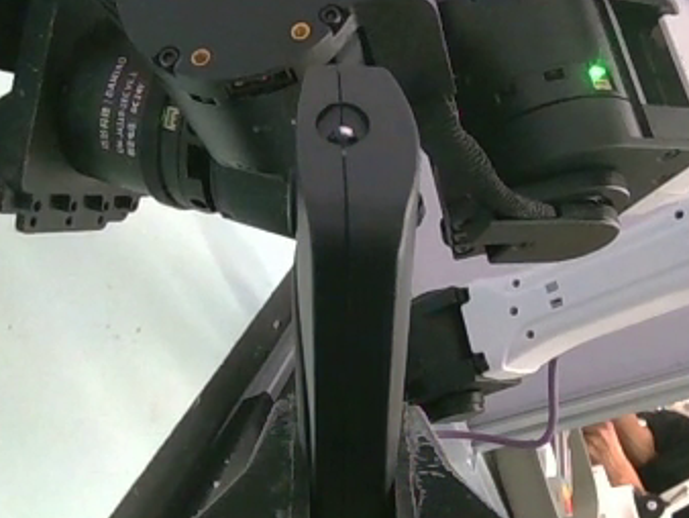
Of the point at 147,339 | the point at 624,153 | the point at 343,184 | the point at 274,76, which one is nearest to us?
the point at 343,184

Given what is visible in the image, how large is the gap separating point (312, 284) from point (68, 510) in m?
0.316

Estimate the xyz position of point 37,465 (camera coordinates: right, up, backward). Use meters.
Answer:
(-0.134, -0.091, -0.347)

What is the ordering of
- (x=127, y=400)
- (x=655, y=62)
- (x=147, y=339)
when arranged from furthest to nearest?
(x=147, y=339)
(x=127, y=400)
(x=655, y=62)

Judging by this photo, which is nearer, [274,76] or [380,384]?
[380,384]

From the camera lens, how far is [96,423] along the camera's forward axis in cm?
39.0

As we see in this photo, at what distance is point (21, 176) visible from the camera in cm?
25.1

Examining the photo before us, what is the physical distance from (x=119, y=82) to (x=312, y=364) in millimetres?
183

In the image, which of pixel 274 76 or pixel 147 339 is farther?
pixel 147 339

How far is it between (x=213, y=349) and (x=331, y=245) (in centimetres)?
43.9

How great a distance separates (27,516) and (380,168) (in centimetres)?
30.7

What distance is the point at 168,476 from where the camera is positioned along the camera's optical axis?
432 mm

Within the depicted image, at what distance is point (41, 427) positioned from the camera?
356 millimetres

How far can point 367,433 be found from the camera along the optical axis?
0.094 m

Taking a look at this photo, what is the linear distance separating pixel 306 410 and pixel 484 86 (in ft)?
0.521

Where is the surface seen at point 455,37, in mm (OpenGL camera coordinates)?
(34, 66, -241)

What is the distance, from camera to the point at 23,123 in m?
0.248

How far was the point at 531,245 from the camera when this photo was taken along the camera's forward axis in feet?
0.795

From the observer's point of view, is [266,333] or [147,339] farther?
[266,333]

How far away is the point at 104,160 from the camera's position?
259 millimetres

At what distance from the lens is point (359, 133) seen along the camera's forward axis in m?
0.087

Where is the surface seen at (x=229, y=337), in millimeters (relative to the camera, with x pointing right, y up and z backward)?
(-77, -53, -534)
